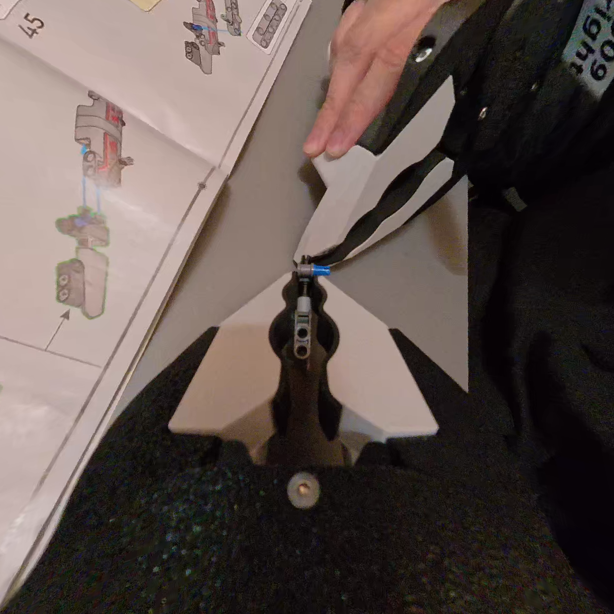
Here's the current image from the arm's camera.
(1) Determine whether pixel (466, 145) is located at a distance greater than 300 mm from the camera.
a. No
b. Yes
Solution: a.
(2) Determine the distance from pixel (36, 54) to pixel (482, 344).
a. 157 mm
b. 34 mm
c. 338 mm
d. 73 mm
Solution: c.
(3) From the camera, how far is pixel (77, 159)?
a. 172 mm
b. 98 mm
Solution: b.
(4) Tell me if pixel (464, 153) is farther away than pixel (482, 344).
a. Yes
b. No
Solution: b.
